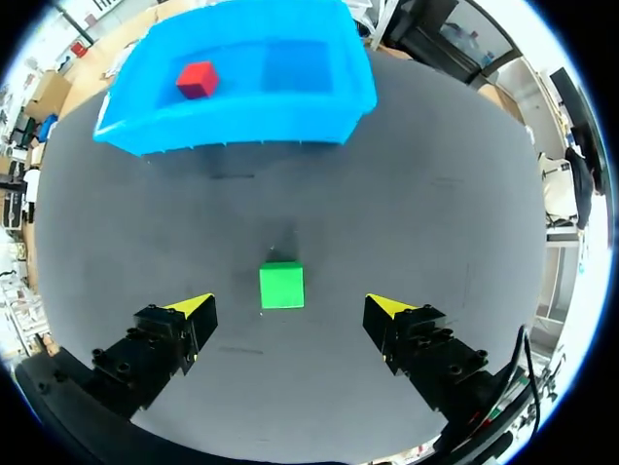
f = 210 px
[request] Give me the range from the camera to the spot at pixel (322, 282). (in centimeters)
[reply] roughly 16.5cm
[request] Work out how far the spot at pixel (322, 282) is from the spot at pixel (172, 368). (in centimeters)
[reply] roughly 13.1cm
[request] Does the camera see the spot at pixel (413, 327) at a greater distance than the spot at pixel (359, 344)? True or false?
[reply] false
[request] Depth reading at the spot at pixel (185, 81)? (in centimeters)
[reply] roughly 12.6cm
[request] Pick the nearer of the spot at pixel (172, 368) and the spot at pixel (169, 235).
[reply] the spot at pixel (172, 368)
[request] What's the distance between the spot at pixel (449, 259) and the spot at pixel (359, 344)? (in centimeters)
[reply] roughly 12.3cm
